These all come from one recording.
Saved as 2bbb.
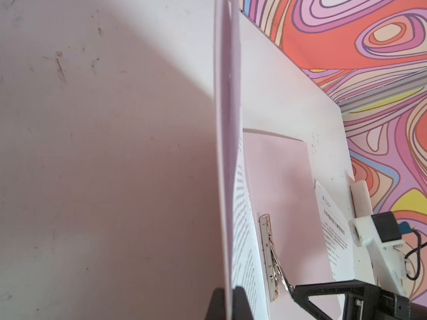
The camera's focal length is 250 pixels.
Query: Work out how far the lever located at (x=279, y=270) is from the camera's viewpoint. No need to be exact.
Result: 333 millimetres.
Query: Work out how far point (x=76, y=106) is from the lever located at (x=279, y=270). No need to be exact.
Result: 296 millimetres.
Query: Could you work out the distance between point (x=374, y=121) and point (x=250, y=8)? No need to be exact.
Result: 584 millimetres.
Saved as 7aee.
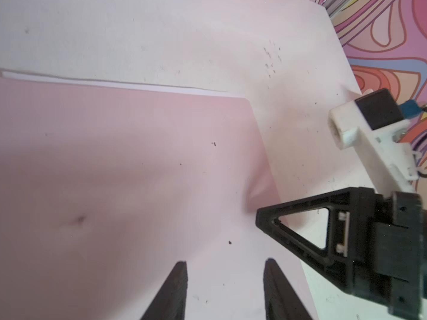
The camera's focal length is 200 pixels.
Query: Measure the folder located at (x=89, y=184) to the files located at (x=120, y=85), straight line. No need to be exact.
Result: 83 millimetres.
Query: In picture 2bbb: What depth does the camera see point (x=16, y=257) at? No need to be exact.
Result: 146 millimetres.
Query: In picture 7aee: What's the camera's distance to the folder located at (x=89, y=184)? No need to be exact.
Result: 145 millimetres.
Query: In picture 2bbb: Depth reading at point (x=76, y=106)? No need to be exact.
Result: 189 millimetres.
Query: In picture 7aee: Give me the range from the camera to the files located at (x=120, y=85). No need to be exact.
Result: 176 millimetres.
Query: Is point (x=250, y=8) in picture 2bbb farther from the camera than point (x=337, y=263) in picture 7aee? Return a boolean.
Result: True
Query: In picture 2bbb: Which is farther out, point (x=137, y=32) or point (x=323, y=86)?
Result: Point (x=323, y=86).
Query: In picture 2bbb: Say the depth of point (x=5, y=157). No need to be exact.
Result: 152 millimetres.
